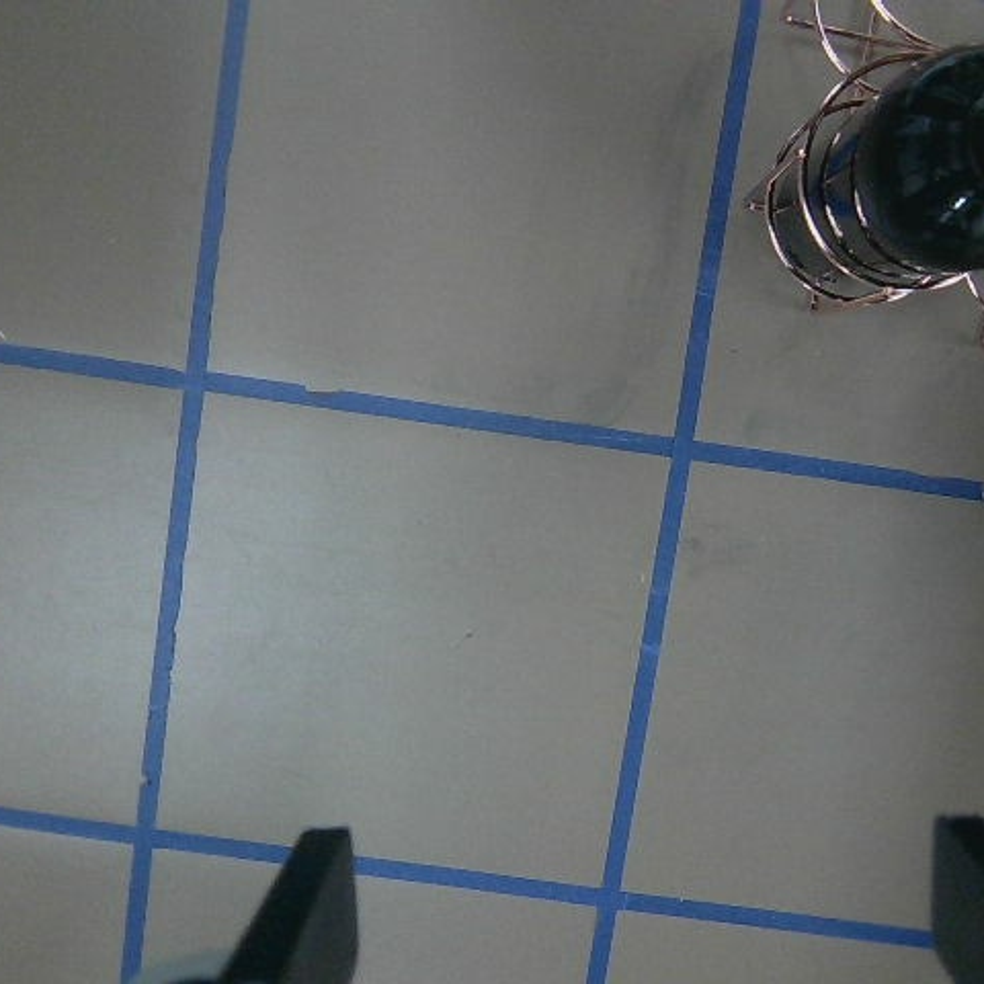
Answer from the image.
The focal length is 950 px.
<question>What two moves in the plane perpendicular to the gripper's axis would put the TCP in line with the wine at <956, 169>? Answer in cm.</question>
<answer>right: 10.7 cm and up: 14.5 cm</answer>
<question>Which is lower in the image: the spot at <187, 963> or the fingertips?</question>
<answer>the spot at <187, 963></answer>
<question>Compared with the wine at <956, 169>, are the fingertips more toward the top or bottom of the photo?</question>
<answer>bottom</answer>
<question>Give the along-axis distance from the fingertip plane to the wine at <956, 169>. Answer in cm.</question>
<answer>14.3 cm</answer>
